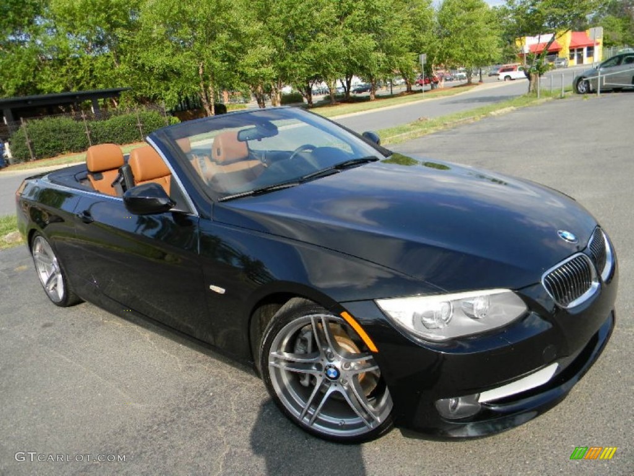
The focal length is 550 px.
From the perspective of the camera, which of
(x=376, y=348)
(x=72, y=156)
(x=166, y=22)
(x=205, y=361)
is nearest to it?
(x=376, y=348)

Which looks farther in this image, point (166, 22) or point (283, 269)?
point (166, 22)

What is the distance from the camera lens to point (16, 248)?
24.4 ft

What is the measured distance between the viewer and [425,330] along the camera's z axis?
223 cm

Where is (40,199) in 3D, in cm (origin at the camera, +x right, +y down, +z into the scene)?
(-234, -33, 470)

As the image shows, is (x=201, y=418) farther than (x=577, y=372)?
Yes

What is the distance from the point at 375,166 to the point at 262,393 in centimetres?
162

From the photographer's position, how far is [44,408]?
11.0ft

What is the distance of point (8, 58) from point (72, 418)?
43.8 metres

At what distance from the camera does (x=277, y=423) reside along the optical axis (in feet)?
9.45

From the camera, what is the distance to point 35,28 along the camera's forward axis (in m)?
40.6

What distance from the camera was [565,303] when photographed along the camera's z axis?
7.75ft

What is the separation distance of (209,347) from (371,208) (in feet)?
4.11

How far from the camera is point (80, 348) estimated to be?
409 cm

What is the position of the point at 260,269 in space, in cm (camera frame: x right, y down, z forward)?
(-27, 15, 269)

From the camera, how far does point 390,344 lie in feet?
7.46

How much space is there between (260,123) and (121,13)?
38583mm

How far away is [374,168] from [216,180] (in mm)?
1038

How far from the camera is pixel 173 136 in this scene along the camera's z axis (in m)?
3.54

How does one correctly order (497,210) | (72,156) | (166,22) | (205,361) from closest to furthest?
1. (497,210)
2. (205,361)
3. (72,156)
4. (166,22)

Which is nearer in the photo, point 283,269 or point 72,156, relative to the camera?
point 283,269

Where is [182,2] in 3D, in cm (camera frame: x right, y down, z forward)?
(-813, -1428, 3359)

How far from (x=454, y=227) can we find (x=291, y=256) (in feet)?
2.52
